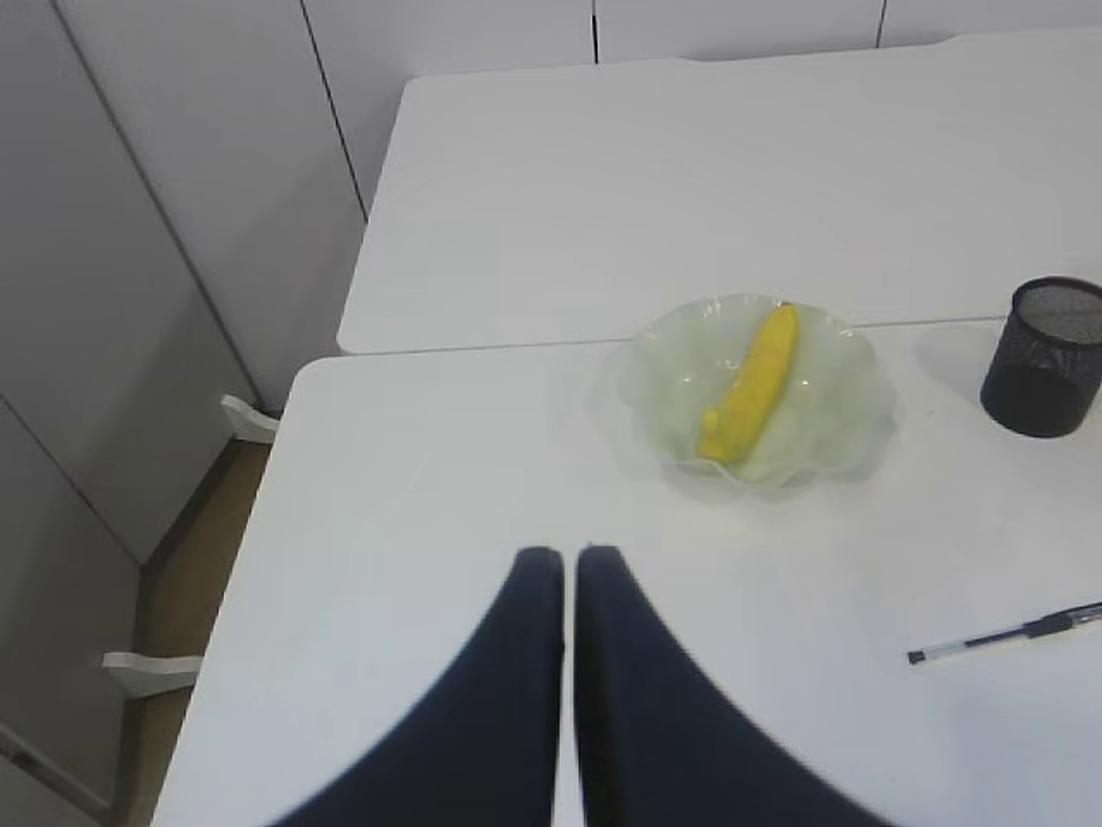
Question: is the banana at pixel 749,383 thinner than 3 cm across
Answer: No

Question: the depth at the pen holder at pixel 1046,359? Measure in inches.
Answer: 25.4

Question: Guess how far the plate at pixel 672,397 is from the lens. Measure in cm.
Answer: 73.8

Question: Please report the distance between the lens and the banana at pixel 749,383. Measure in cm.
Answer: 70.1

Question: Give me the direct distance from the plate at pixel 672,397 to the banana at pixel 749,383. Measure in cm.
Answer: 7.0

